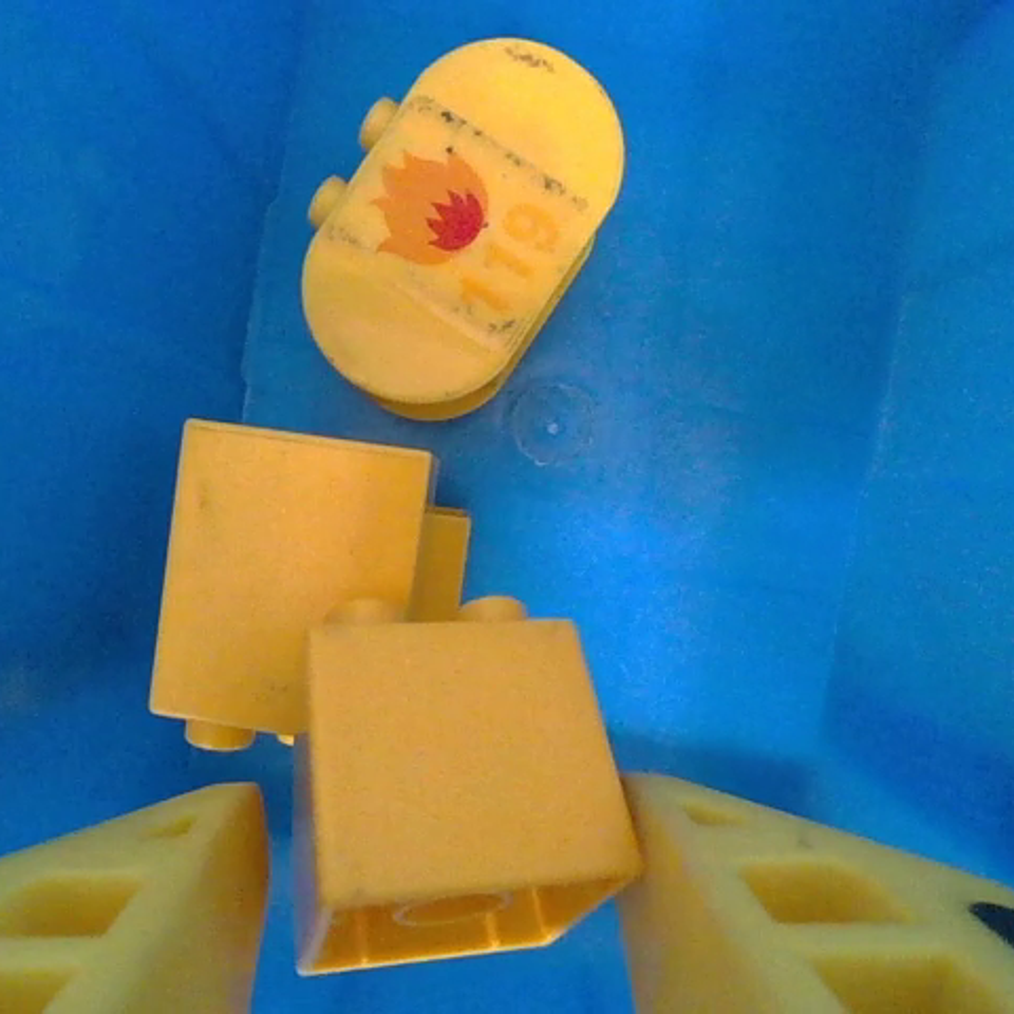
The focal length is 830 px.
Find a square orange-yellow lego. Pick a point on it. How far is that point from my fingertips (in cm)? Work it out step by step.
Where the fingertips would meet: at (441, 820), depth ≈ 9.3 cm
Square orange-yellow lego: at (294, 527), depth ≈ 10.0 cm
Ahead = object depth - fingertip depth = 10.0 - 9.3 = 0.7 cm
Right of the fingertips ≈ -1.8 cm
Down from the fingertips ≈ -3.3 cm
Straight-line distance = √(ahead² + right² + down²) = √(0.7² + (-1.8)² + (-3.3)²) = 3.8 cm
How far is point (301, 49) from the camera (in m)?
0.165
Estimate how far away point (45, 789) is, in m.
0.110
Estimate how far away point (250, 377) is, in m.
0.167
